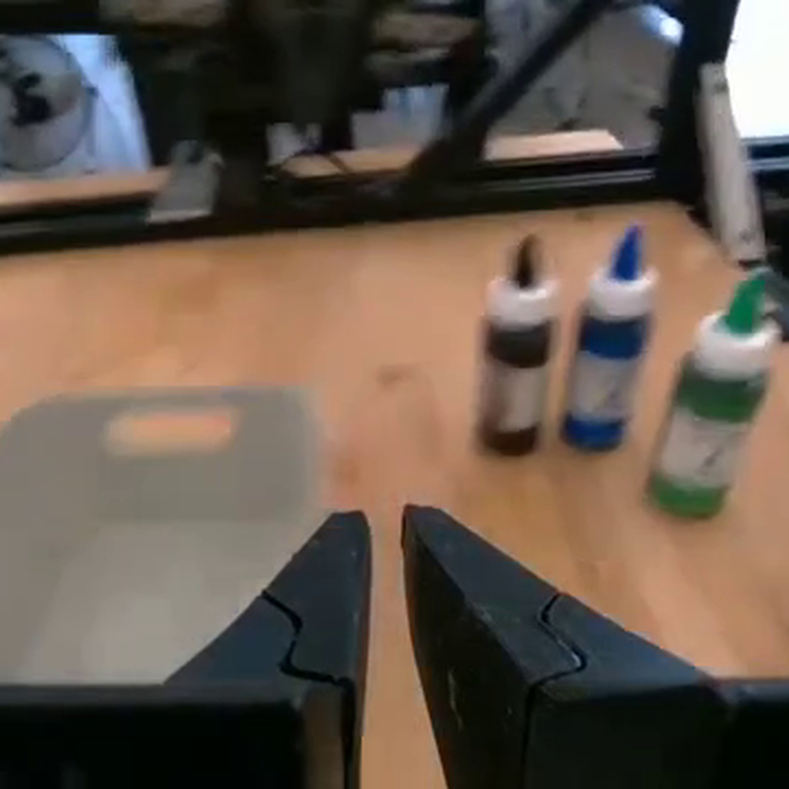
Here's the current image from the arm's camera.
For the green-tipped bottle @ x=719, y=386 to line up with the gripper, a person would need to move it in this view to the left.
As viewed by the camera, the blue-tipped bottle @ x=612, y=332 sits, relative to the gripper fingers, on the right.
